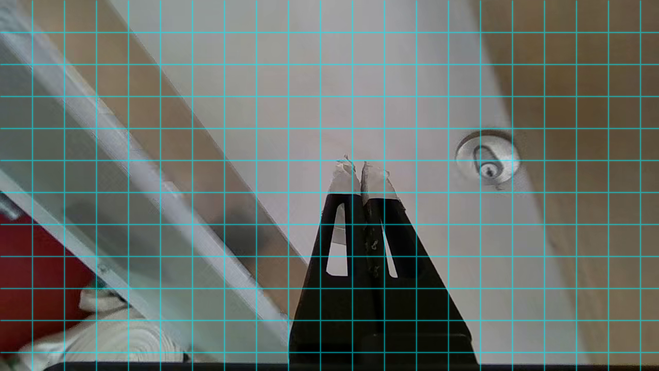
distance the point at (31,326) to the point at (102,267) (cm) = 19.7
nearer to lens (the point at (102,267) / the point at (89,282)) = point at (102,267)
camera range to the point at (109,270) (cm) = 56.1
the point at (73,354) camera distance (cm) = 54.5
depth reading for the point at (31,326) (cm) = 59.4
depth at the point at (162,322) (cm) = 60.9
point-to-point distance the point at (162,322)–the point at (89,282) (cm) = 19.4
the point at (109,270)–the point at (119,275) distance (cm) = 1.8
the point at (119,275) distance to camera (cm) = 56.3
